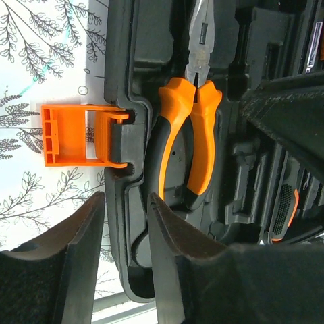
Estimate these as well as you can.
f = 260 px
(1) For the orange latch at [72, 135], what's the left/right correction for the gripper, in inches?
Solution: left 1.2 in
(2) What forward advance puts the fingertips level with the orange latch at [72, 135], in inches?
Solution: about 1.3 in
